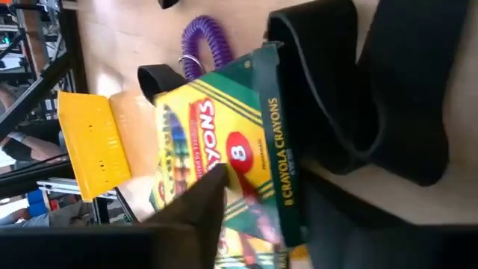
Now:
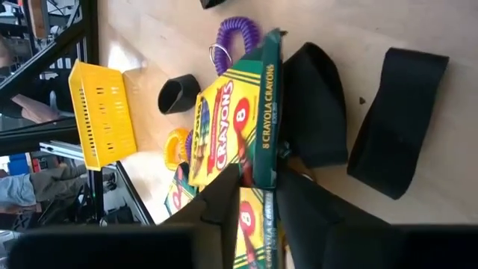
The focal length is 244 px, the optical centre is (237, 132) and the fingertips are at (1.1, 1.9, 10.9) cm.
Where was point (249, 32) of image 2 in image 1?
[212, 35]
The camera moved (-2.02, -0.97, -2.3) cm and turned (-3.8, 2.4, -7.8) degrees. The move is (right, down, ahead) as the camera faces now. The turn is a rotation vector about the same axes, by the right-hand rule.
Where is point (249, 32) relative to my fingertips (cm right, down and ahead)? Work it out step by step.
Match in image 1: (212, 35)
Lens distortion: small
Without the rotation = (212, 35) rotated by (3.8, -2.4, 7.8) degrees = (216, 12)
Shift in x = 216 − 249 = -33 px
Pixels from centre = 216 − 237 = -21 px
Depth = (focal length × move right − pixels from centre × move ahead) ÷ shift = (244 × (-2.02) − (-21) × (-2.3)) ÷ (-33) = (-492.88 − 48.3) ÷ (-33) = -541.18 ÷ (-33) = 16.4 cm
Right of the camera = (x − centre x) × depth ÷ focal length = (249 − 237) × 16.4 ÷ 244 = 0.8 cm
Down from the camera = (y − centre y) × depth ÷ focal length = (32 − 132) × 16.4 ÷ 244 = -6.7 cm
From the fingertips = (right, down, depth) − fingertips = (0.8, -6.7, 16.4) − (1.1, 1.9, 10.9) = (-0.3, -8.6, 5.5) cm
Is that point where the fingertips would close? no
